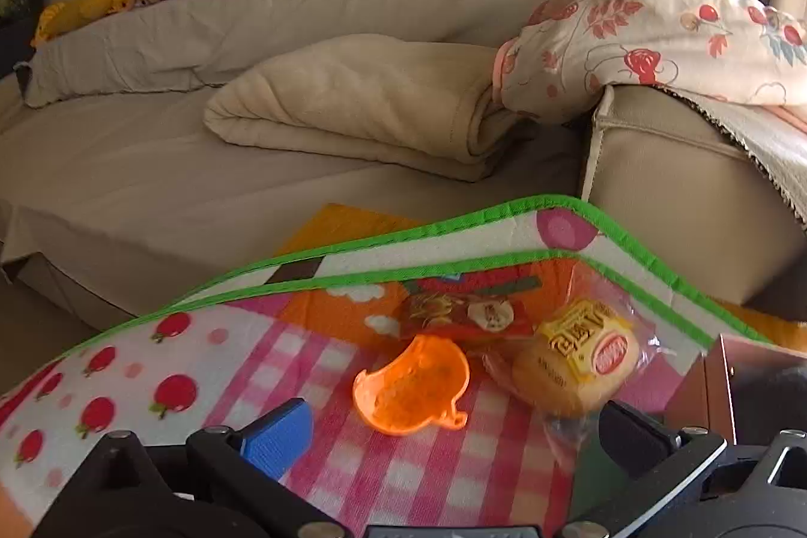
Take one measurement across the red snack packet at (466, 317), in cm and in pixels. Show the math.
Physical size ≈ 8.0 cm
Edge pixels: (401, 314), (528, 321)
Size in pixels = √((528 − 401)² + (321 − 314)²) = 127 px
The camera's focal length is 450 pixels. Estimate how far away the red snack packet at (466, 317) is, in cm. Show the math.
Depth = focal length × physical size / size in pixels = 450 × 8.0 / 127 = 28.3 cm
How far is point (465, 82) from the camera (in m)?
0.517
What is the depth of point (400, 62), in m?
0.562
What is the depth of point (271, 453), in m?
0.097
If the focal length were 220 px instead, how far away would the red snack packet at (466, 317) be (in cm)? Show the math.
Depth = focal length × physical size / size in pixels = 220 × 8.0 / 127 = 13.9 cm
